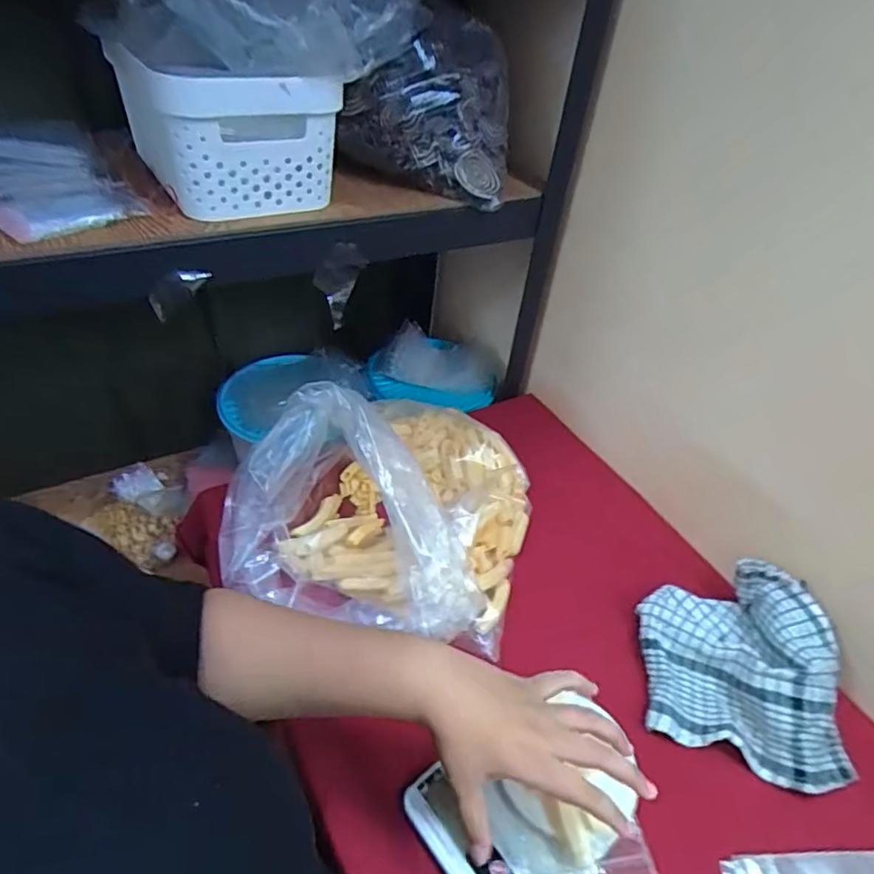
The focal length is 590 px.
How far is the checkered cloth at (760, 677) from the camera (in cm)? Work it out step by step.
Opposite edges: (760, 559), (761, 779)
True size ≈ 20.9 cm
Size in the image = √((761 - 760)² + (779 - 559)²) = 220 px
Depth = focal length × true size / size in the image = 590 × 20.9 / 220 = 56.0 cm
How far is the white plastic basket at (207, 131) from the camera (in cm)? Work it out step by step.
Opposite edges: (103, 54), (342, 97)
True size ≈ 24.0 cm
Size in the image = √((342 - 103)² + (97 - 54)²) = 243 px
Depth = focal length × true size / size in the image = 590 × 24.0 / 243 = 58.3 cm
